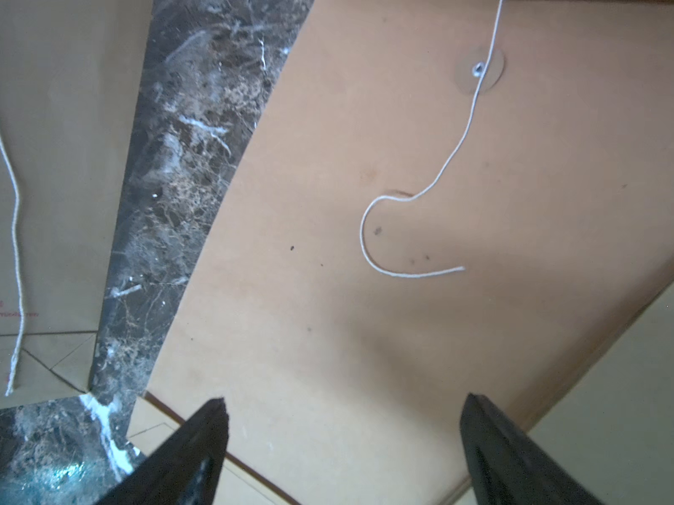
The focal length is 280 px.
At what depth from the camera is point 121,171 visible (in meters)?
0.223

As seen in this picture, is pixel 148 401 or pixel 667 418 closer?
pixel 667 418

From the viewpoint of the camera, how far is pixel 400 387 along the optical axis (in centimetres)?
13.7

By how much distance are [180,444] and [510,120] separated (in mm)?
181

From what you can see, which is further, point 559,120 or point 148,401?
point 148,401

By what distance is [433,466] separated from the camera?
0.418 feet

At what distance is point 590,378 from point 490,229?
0.069m

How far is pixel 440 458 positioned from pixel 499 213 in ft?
0.362

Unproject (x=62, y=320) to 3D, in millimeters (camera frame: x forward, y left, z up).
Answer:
(191, 180, -41)

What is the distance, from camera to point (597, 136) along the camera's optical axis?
128 millimetres

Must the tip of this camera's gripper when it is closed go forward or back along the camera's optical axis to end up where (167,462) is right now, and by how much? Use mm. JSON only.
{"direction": "back", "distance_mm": 29}

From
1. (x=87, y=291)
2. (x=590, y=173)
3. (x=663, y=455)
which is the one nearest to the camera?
(x=663, y=455)

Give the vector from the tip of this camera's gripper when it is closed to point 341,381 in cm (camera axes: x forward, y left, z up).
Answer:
(5.1, 0.2, -1.2)

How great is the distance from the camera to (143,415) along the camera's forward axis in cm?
17.3

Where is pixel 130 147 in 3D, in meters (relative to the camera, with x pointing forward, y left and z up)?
(0.228, 0.163, 0.078)

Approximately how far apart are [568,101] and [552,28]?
4.0cm

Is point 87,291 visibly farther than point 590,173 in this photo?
Yes

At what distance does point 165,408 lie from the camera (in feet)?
0.563

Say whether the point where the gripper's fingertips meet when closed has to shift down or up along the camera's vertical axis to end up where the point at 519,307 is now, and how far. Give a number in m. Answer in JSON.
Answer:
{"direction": "up", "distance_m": 0.027}

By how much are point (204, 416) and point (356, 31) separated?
20.5 cm

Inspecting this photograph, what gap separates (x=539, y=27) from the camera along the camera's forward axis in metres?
0.143

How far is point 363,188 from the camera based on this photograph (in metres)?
0.160

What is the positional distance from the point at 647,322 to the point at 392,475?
12.3 centimetres

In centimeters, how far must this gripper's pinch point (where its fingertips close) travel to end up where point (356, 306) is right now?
6.0

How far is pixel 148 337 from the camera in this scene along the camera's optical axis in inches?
7.56

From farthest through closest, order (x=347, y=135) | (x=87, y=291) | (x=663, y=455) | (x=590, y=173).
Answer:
(x=87, y=291) → (x=347, y=135) → (x=590, y=173) → (x=663, y=455)

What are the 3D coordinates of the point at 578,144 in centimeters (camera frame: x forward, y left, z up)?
(13.0, -11.5, 4.8)
